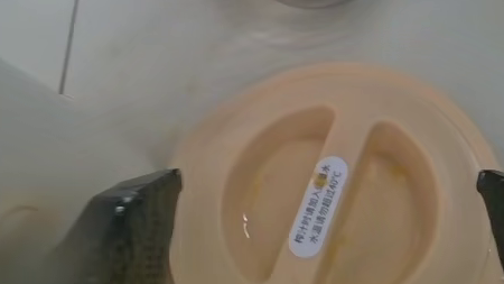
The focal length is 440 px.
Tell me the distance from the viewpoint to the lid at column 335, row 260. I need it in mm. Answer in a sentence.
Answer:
Looking through the camera, the lid at column 335, row 260 is about 158 mm away.
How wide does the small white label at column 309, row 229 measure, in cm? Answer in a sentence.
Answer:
The estimated width of the small white label at column 309, row 229 is 1.2 cm.
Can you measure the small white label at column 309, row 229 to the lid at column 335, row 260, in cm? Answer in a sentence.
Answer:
The straight-line distance between the small white label at column 309, row 229 and the lid at column 335, row 260 is 1.6 cm.
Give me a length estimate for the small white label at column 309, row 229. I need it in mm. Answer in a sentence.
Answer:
The longest measurement of the small white label at column 309, row 229 is around 38 mm.
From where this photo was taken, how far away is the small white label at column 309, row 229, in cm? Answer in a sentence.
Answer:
The small white label at column 309, row 229 appears at a camera distance of 15.4 cm.
